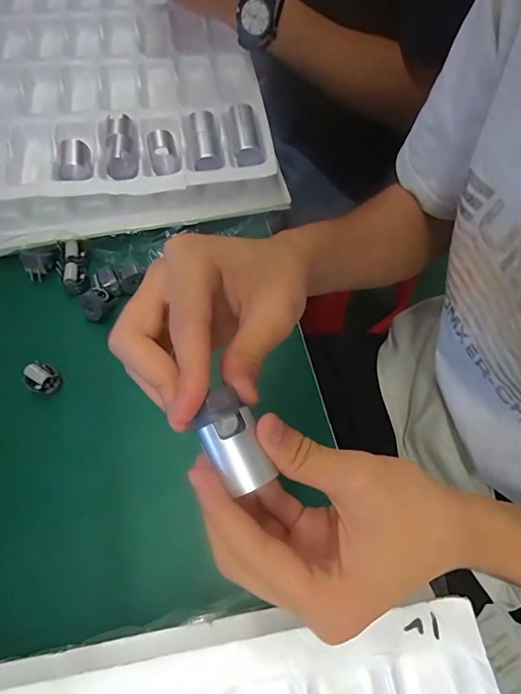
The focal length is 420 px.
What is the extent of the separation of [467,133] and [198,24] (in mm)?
426

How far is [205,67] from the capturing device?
20.92 inches

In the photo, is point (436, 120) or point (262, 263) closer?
point (262, 263)

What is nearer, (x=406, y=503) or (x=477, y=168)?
(x=406, y=503)

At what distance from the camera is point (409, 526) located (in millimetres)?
177

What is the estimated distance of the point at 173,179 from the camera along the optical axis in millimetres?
437

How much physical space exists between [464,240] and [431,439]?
0.644 feet

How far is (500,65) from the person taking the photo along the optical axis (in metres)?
0.266

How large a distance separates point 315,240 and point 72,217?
0.289 meters

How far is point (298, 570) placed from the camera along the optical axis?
0.172 metres

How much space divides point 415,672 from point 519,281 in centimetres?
25.0

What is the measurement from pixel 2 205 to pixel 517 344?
468 millimetres

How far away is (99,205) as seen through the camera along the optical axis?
44.5cm

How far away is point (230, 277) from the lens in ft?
0.731

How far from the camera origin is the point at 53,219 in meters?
0.452

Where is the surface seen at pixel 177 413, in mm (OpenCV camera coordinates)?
(-37, 30, 189)

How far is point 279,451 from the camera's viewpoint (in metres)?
0.193

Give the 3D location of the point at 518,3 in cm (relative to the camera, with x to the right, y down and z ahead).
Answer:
(14.8, -19.5, 24.7)

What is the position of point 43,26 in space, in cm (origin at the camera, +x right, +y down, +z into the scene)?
(-27.1, -40.1, 57.5)

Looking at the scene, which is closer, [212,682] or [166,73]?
[212,682]

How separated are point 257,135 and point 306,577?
0.432 metres

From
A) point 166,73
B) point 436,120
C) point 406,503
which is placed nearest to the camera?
point 406,503

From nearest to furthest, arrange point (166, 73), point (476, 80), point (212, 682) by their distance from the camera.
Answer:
point (212, 682)
point (476, 80)
point (166, 73)
